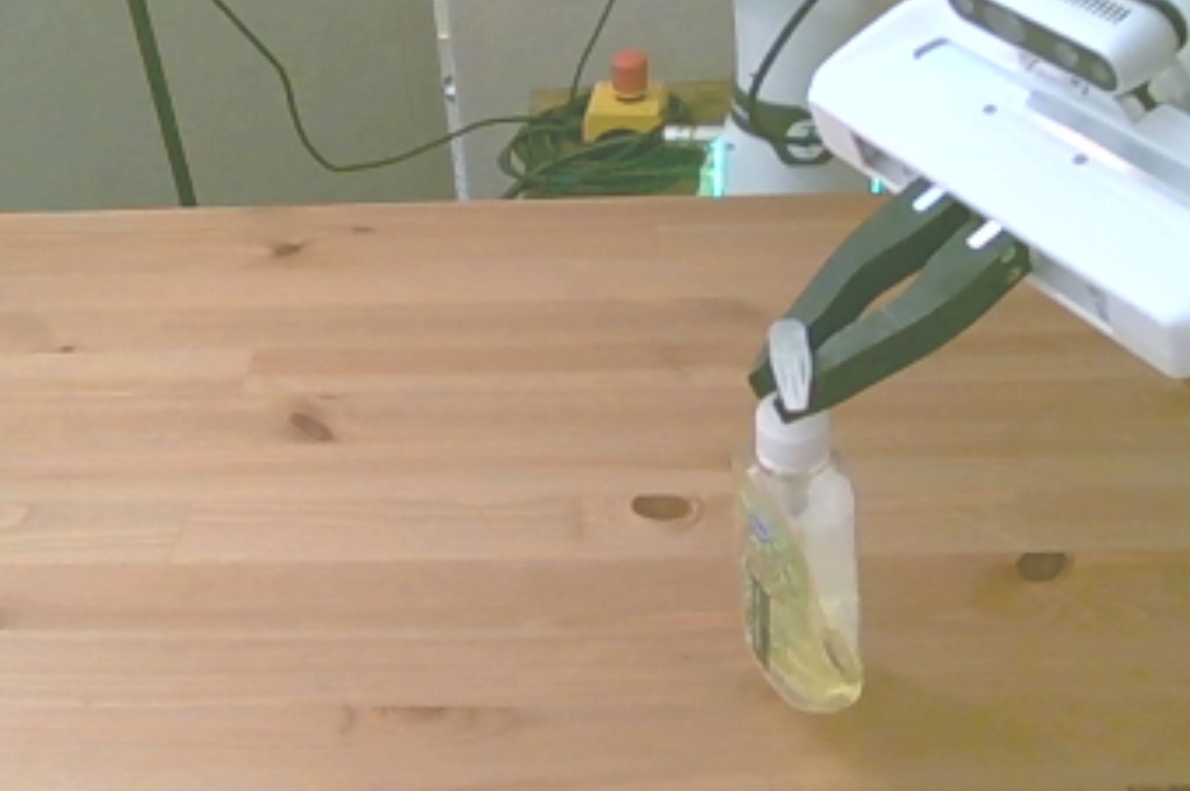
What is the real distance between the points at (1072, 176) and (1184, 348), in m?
0.076
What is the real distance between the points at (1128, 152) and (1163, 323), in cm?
7.6
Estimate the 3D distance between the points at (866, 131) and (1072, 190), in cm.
9.0
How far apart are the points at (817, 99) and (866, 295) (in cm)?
9.9
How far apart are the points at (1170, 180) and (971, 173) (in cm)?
6.8
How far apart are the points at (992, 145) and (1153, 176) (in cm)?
5.9
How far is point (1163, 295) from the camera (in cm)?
43.6
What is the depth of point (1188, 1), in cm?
47.9
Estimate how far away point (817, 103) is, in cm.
56.0
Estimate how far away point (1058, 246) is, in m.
0.466
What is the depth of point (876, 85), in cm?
54.9
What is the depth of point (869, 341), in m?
0.485
